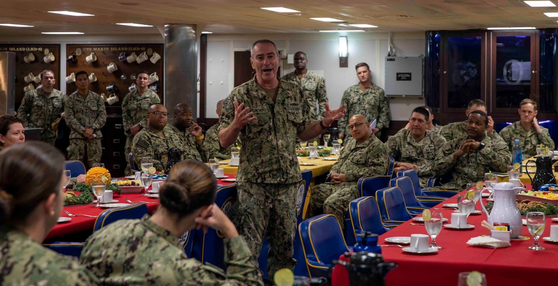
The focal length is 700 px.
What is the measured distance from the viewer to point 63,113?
1211 cm

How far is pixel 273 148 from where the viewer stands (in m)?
4.58

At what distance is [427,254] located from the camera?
3.04 meters

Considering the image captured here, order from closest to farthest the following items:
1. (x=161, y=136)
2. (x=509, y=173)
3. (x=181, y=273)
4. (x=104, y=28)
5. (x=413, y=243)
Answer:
(x=181, y=273) → (x=413, y=243) → (x=509, y=173) → (x=161, y=136) → (x=104, y=28)

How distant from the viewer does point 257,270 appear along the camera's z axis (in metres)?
2.43

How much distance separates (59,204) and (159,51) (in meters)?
12.0

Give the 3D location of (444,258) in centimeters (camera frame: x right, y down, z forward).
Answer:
(70, 49, 296)

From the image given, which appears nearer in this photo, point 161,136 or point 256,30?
point 161,136

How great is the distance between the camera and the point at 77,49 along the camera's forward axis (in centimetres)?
1398

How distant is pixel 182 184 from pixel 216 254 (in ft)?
9.02

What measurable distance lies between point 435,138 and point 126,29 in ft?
22.4

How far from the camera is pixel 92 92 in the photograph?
39.7 feet

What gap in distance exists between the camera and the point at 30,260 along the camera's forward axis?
171cm

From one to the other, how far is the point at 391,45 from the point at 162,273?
1121cm

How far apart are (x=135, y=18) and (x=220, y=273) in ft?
27.8

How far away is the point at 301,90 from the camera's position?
15.5 ft

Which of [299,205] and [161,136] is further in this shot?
[161,136]

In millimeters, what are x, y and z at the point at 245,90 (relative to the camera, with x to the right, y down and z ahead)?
(-220, -349, 4641)

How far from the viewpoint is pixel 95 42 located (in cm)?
1389

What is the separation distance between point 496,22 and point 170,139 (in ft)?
19.4

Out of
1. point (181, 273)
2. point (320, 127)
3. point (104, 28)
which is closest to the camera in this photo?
point (181, 273)

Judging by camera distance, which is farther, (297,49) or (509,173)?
(297,49)

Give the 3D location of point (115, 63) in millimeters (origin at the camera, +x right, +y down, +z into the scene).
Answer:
(-3200, -1548, 13727)
